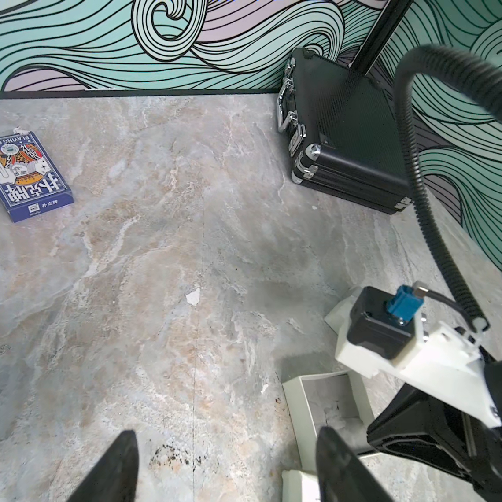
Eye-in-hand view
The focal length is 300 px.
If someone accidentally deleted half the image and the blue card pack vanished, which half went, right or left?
left
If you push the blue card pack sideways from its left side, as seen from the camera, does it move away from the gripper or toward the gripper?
toward the gripper
